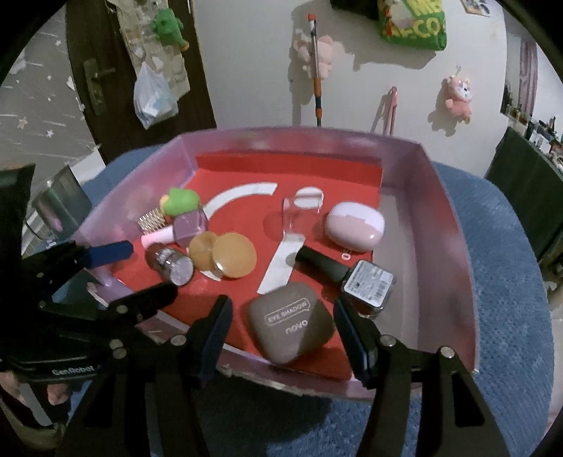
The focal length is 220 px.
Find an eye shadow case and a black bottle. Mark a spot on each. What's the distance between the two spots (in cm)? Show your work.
Eye shadow case: pixel (290, 322), depth ≈ 12.8 cm
Black bottle: pixel (348, 274), depth ≈ 14.3 cm
Offset across the image ≈ 4.9 cm
Depth offset = 14.3 - 12.8 = 1.5 cm
Total distance = √(offset across the image² + depth offset²) = √(4.9² + 1.5²) = 5.1 cm
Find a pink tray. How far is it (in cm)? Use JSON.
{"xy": [440, 218], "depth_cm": 13.0}
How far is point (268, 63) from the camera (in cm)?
85.1
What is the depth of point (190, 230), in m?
0.20
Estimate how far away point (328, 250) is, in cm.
18.4
